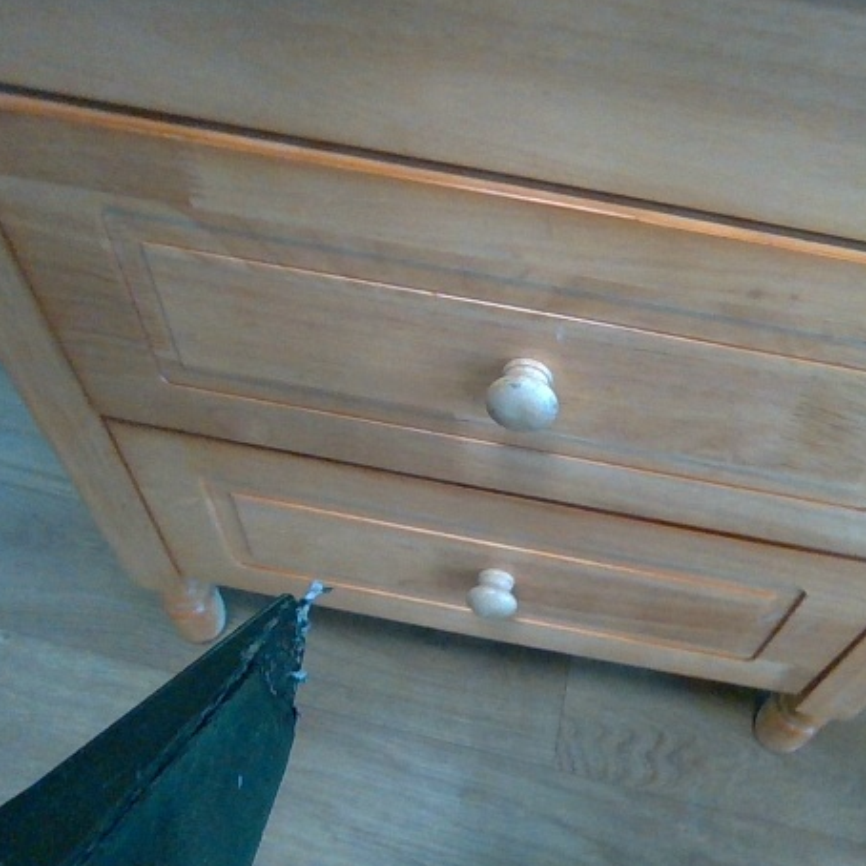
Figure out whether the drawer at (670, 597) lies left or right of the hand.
Right!

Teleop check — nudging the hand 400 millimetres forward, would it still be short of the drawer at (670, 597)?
No.

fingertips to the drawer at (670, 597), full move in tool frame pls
Right: 58 millimetres / down: 186 millimetres / forward: 214 millimetres.

